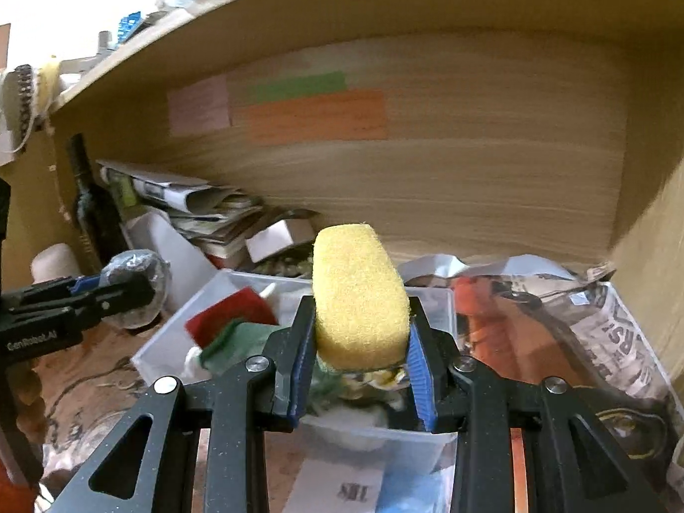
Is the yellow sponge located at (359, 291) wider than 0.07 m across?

no

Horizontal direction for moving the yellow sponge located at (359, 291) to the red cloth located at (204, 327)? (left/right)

left

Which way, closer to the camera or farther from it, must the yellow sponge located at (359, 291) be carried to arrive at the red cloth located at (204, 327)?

farther

